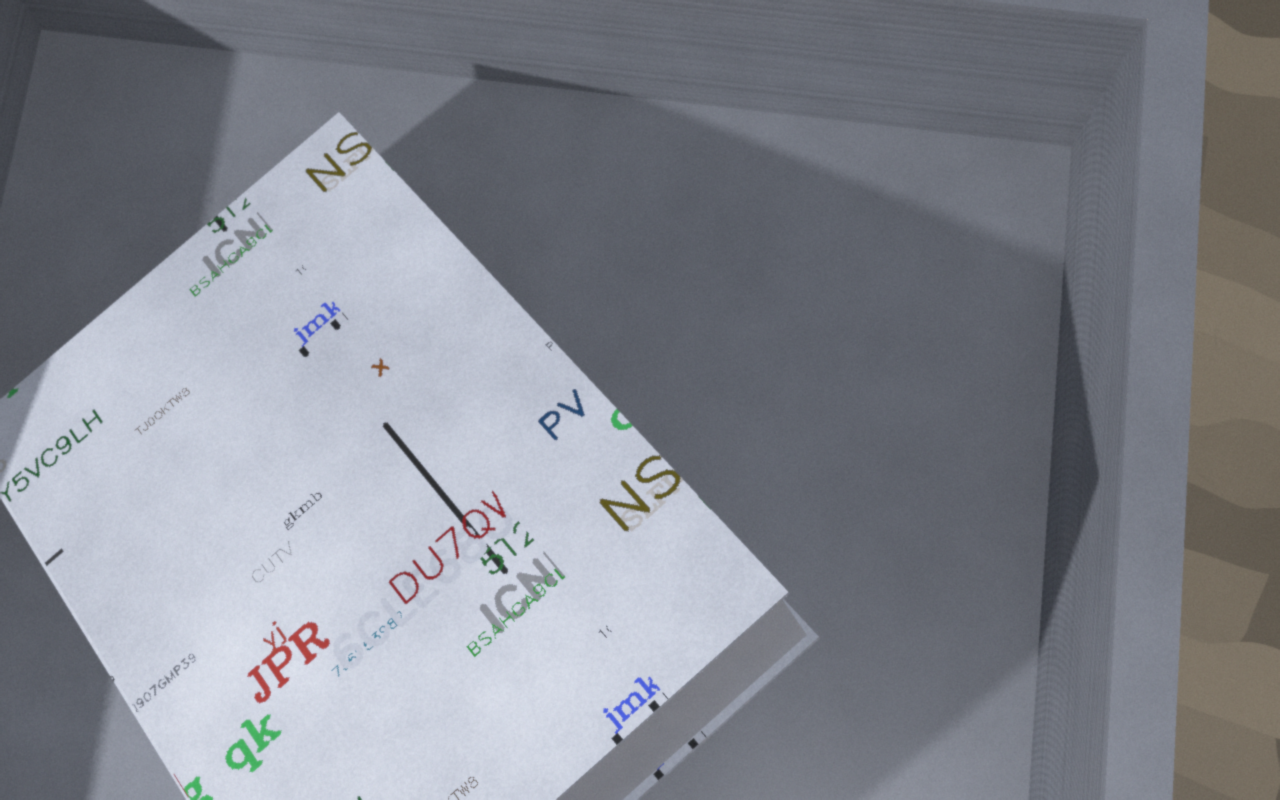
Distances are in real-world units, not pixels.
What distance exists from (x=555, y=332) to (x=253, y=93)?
104 millimetres

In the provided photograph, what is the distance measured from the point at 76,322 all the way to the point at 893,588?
21.6cm

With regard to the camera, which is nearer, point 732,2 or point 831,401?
point 732,2

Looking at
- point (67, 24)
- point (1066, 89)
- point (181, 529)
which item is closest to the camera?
point (181, 529)

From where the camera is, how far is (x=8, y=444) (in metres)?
0.411

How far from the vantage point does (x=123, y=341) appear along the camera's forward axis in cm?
41.4

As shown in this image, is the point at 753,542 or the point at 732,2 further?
the point at 753,542

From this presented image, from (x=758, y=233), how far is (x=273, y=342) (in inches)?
5.12

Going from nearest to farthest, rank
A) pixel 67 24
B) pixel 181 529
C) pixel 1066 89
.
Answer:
1. pixel 181 529
2. pixel 1066 89
3. pixel 67 24

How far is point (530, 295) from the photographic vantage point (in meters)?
0.452

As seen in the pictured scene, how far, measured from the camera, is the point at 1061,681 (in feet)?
1.314

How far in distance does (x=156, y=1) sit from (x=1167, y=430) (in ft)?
0.873

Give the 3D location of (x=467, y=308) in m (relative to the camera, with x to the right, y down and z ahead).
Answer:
(-0.038, -0.020, 0.387)

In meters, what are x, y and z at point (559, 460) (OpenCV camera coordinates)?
(-0.016, 0.012, 0.363)

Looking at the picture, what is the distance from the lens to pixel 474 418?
1.228 feet

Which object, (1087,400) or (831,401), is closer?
(1087,400)

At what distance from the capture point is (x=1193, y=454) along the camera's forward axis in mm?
445

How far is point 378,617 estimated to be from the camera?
360 millimetres

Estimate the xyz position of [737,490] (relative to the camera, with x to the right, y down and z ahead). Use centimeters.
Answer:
(2.4, 2.2, 43.9)

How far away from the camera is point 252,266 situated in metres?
0.412

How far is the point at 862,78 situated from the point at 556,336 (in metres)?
0.100

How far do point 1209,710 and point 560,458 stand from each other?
17.9 centimetres

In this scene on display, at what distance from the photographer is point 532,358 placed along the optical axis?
0.376 m
